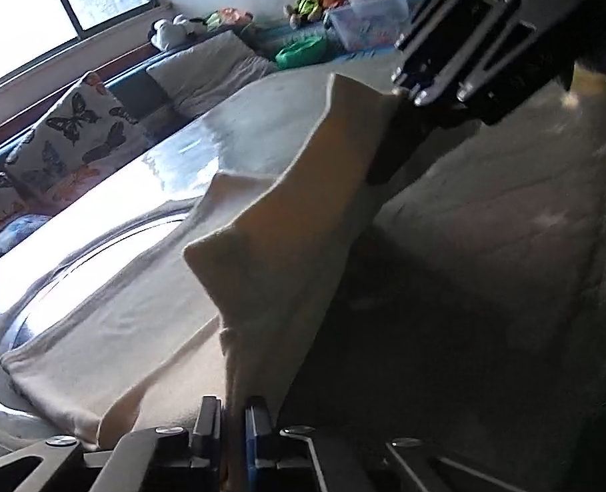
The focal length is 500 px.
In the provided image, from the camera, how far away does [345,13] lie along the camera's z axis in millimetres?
2257

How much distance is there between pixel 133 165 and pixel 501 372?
680mm

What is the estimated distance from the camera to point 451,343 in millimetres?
239

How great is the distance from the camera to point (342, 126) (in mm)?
213

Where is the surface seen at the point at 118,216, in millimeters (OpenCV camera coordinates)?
(-225, -39, 578)

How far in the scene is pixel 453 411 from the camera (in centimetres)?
20.3

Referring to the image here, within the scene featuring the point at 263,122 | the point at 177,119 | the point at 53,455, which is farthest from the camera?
the point at 177,119

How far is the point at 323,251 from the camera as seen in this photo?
19.4cm

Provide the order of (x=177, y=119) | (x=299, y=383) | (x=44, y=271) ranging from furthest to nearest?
1. (x=177, y=119)
2. (x=44, y=271)
3. (x=299, y=383)

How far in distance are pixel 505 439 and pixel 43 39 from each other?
11.214 feet

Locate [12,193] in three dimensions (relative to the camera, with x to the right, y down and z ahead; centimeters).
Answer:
(-121.8, -24.9, 183.7)

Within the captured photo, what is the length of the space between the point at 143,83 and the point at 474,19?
2.438 m

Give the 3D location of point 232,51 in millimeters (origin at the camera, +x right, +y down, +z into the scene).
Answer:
(-364, -1087, 2595)

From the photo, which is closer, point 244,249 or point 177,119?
point 244,249

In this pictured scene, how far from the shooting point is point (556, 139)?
0.378 metres

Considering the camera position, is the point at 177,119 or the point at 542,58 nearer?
the point at 542,58

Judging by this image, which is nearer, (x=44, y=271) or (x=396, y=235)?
(x=396, y=235)

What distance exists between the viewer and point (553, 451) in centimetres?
16.9

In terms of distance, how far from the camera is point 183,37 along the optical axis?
8.568ft

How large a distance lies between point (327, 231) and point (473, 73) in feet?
0.287

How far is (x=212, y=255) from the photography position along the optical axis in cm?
16.1

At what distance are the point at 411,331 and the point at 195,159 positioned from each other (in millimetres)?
467

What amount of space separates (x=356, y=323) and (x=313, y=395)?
0.176 feet
